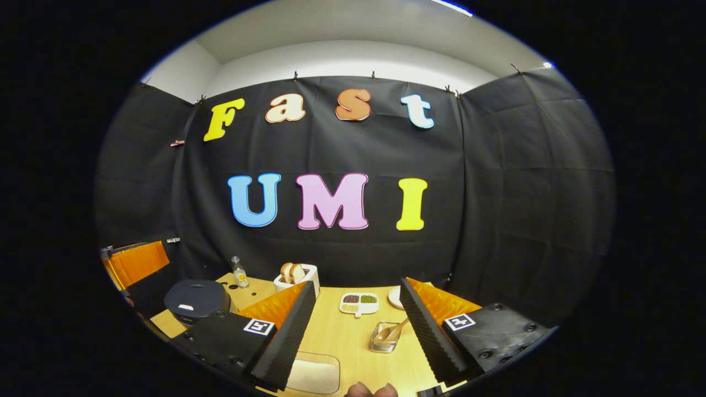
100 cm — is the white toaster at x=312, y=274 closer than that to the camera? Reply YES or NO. YES
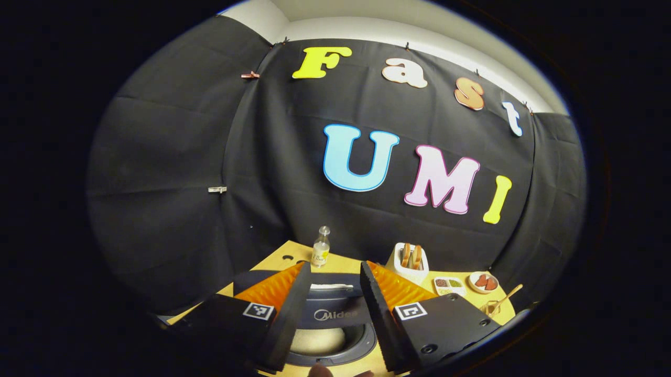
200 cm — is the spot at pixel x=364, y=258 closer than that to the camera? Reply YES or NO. YES
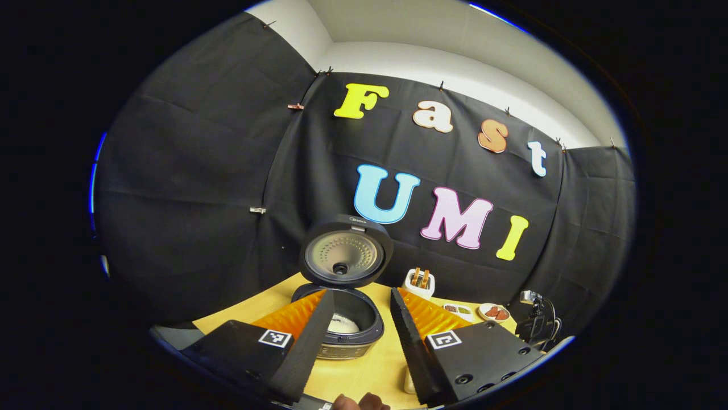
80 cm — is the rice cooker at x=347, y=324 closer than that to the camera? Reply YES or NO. YES
